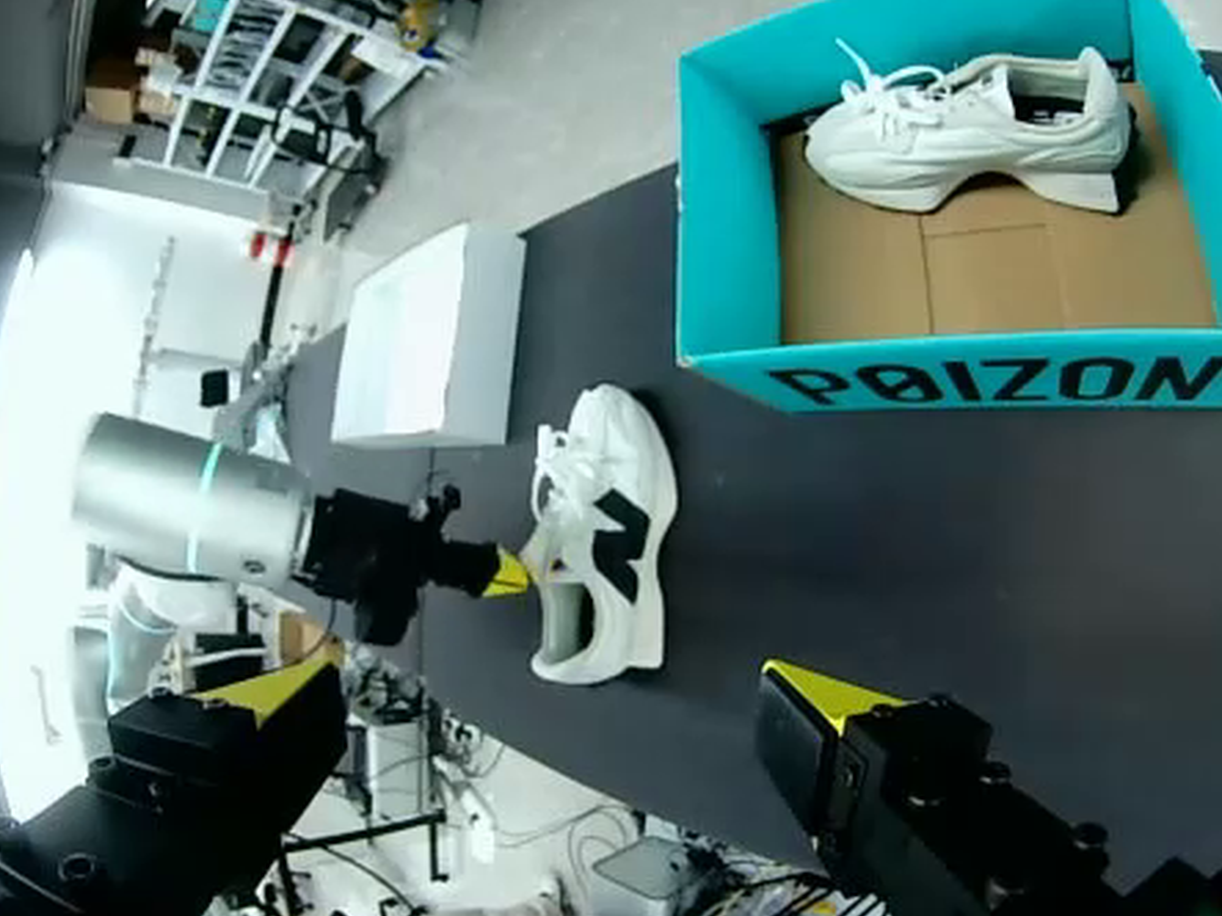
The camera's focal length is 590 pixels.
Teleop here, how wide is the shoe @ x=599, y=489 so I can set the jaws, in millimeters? 116
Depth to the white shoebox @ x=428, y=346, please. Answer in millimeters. 926
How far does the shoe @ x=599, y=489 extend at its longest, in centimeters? 28.2
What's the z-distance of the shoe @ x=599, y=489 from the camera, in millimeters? 537
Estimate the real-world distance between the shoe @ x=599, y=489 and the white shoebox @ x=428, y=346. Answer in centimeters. 51.0
